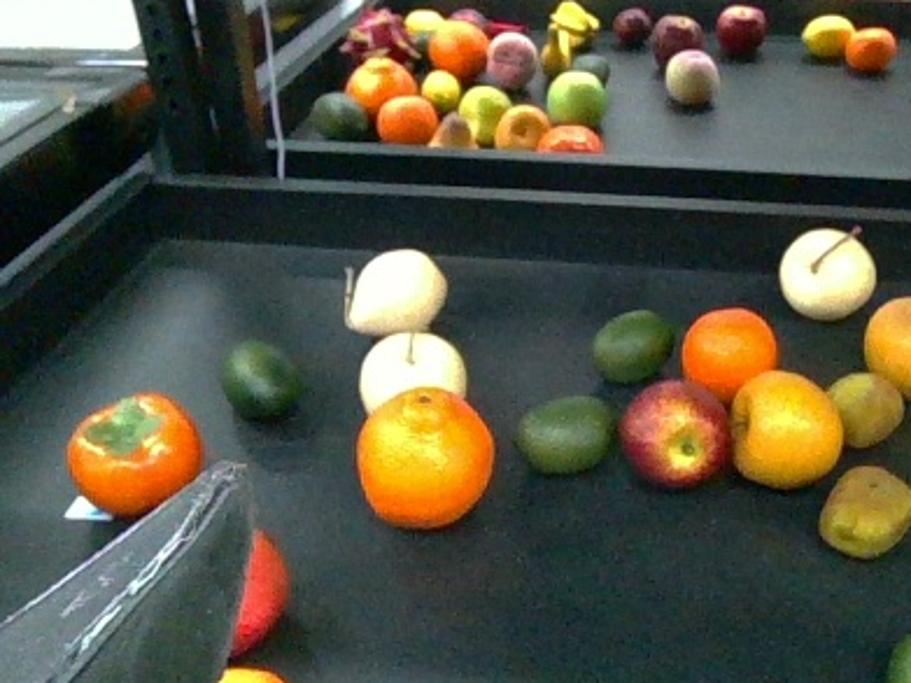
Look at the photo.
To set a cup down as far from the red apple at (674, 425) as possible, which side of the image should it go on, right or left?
Left
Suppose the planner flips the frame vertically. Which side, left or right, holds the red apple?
Right
